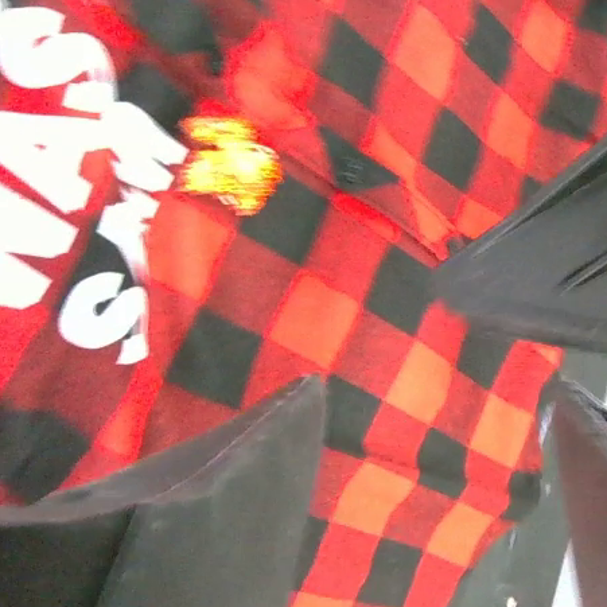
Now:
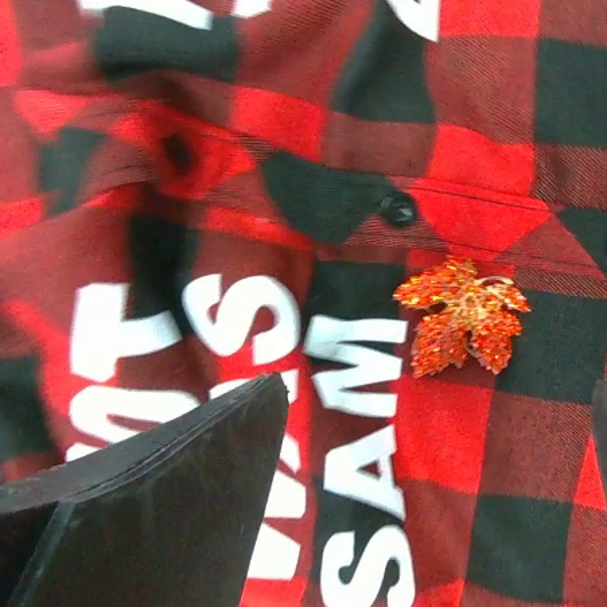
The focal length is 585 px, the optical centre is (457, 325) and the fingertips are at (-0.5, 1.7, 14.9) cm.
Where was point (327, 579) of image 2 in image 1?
[72, 314]
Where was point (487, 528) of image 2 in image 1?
[198, 336]
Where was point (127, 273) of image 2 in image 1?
out of view
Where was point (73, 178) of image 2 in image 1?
out of view
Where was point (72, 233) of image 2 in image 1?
out of view
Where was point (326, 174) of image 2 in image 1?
out of view
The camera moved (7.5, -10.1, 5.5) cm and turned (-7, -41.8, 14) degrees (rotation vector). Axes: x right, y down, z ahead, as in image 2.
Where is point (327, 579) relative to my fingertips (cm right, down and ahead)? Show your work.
Match in image 1: (72, 314)
Lens distortion: small
With the camera's turn undone = (72, 314) rotated by (7, 41.8, -14) degrees = (539, 278)
Parallax in y = 278 - 579 = -301 px
Pixels from centre = 278 - 325 = -47 px
Depth = (focal length × move down - pixels from centre × move ahead) / parallax = (585 × (-10.1) - (-47) × 5.5) / (-301) = (-5908.5 - (-258.5)) / (-301) = -5650 / (-301) = 18.8 cm
Right of the camera = (x - centre x) × depth / focal length = (327 - 457) × 18.8 / 585 = -4.2 cm
Down from the camera = (y - centre y) × depth / focal length = (579 - 325) × 18.8 / 585 = 8.2 cm
From the fingertips = (right, down, depth) - fingertips = (-4.2, 8.2, 18.8) - (-0.5, 1.7, 14.9) = (-3.7, 6.5, 3.9) cm
Between the fingers? no
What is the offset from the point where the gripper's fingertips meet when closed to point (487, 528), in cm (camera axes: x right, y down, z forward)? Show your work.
Match in image 1: (198, 336)
Lens distortion: small
With the camera's turn undone = (198, 336) rotated by (7, 41.8, -14) degrees = (643, 270)
Parallax in y = 270 - 528 = -258 px
Pixels from centre = 270 - 325 = -55 px
Depth = (focal length × move down - pixels from centre × move ahead) / parallax = (585 × (-10.1) - (-55) × 5.5) / (-258) = (-5908.5 - (-302.5)) / (-258) = -5606 / (-258) = 21.7 cm
Right of the camera = (x - centre x) × depth / focal length = (487 - 457) × 21.7 / 585 = 1.1 cm
Down from the camera = (y - centre y) × depth / focal length = (528 - 325) × 21.7 / 585 = 7.5 cm
From the fingertips = (right, down, depth) - fingertips = (1.1, 7.5, 21.7) - (-0.5, 1.7, 14.9) = (1.6, 5.8, 6.8) cm
Between the fingers? no
